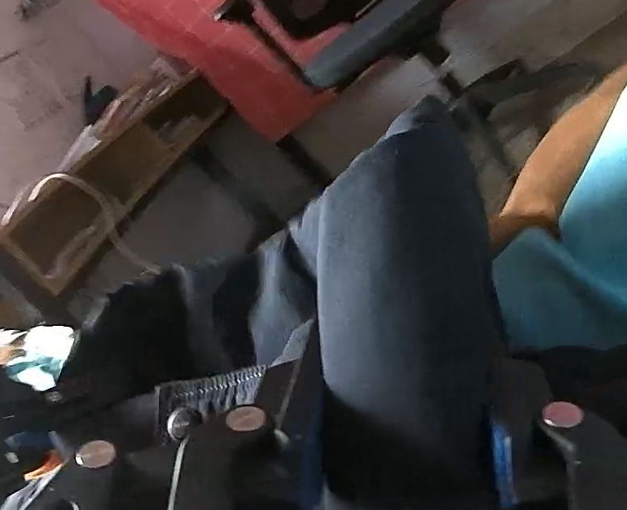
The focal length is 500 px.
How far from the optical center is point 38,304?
31.18 inches

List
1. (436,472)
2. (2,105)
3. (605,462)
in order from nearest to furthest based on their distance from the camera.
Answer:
(605,462) < (436,472) < (2,105)

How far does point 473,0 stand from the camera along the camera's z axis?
51.97 inches

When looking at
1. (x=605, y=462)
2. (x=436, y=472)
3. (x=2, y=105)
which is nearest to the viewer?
(x=605, y=462)

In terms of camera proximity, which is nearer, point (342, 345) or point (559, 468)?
point (559, 468)

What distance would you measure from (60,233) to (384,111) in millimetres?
1116

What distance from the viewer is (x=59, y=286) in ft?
2.73

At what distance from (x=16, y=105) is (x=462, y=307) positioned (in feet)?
5.37

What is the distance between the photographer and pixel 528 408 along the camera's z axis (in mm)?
83

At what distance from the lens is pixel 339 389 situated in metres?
0.10

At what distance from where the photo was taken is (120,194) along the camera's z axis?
41.11 inches

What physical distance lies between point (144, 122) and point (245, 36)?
0.48 meters

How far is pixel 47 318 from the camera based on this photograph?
0.79 meters

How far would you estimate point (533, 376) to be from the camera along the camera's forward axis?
9.1 cm

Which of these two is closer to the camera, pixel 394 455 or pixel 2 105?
pixel 394 455

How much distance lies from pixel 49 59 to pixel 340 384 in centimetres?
181.2

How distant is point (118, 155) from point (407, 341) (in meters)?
1.13

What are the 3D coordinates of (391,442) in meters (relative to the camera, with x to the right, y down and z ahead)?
(0.014, 0.038, 0.094)

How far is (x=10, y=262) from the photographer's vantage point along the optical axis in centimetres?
77.9

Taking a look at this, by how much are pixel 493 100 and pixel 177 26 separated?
3.387 ft

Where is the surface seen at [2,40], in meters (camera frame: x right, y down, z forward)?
(-1.102, -0.668, 1.355)

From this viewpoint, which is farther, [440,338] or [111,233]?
[111,233]

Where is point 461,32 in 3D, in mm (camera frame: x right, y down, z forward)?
(445, -689, 1393)
